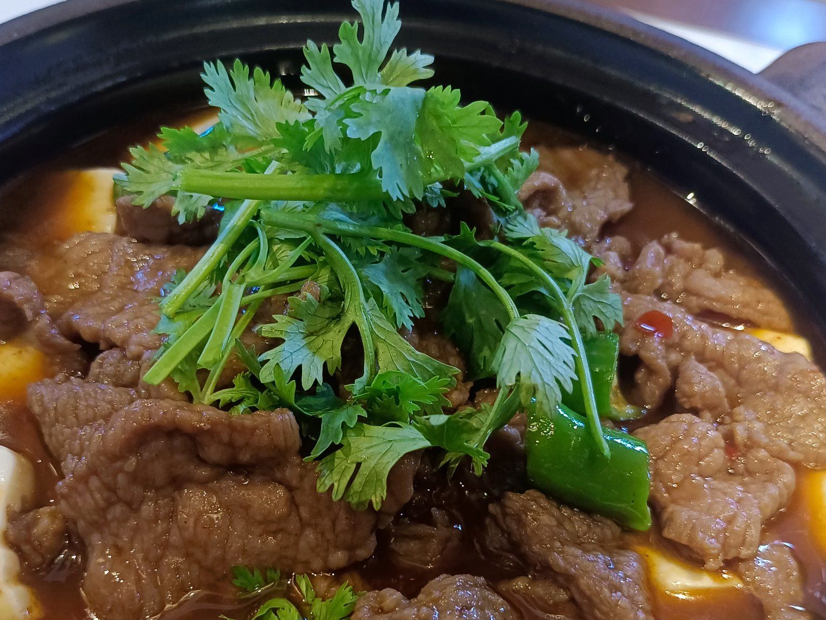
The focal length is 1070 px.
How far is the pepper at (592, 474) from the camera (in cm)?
23.5
